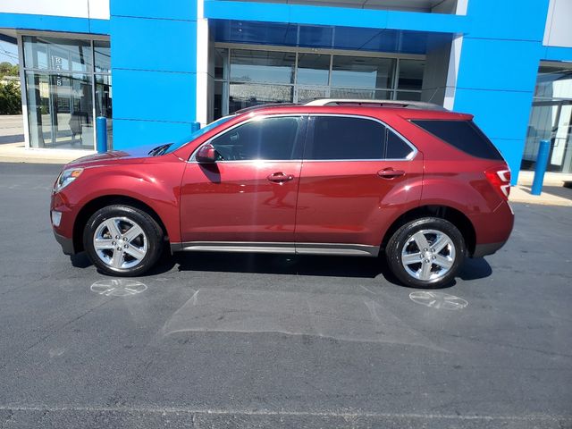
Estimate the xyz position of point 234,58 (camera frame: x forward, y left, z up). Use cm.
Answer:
(1551, 180, 547)

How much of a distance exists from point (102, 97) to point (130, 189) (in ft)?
40.8

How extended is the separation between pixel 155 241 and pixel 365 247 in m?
2.17

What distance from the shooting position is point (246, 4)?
1110 centimetres

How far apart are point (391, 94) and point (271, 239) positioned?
1289cm

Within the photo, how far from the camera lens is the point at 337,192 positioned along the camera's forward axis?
4449mm

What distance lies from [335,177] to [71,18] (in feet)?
40.1

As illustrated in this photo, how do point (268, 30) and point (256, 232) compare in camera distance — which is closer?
point (256, 232)

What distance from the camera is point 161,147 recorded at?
202 inches

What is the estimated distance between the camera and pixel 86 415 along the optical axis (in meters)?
2.56

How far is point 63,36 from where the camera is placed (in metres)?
14.6

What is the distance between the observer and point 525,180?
13.6 metres

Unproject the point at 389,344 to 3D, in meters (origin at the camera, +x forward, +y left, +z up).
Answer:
(3.52, -0.82, -1.03)

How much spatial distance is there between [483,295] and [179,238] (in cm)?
323

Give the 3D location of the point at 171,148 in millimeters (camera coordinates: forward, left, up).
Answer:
(4773, 1240, 709)

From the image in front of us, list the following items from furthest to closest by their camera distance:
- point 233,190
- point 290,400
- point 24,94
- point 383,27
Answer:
point 24,94 > point 383,27 > point 233,190 > point 290,400

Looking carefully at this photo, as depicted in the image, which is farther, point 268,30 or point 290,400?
point 268,30

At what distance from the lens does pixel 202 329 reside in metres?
3.63

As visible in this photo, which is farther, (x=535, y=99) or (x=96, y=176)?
(x=535, y=99)

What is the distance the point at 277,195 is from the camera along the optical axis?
14.5ft

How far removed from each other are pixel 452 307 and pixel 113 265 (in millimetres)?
3457

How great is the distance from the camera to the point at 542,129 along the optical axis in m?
15.3

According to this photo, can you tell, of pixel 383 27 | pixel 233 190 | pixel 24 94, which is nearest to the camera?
pixel 233 190
